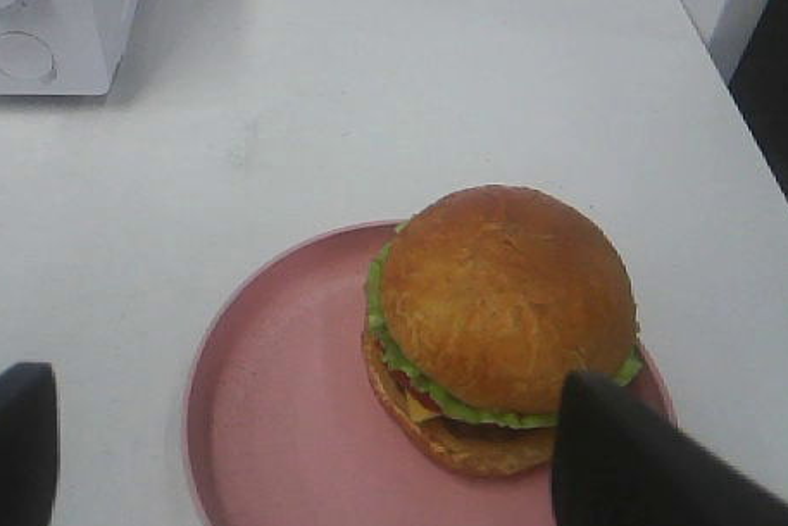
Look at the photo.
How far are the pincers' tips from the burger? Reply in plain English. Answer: That's about 21.1 centimetres.
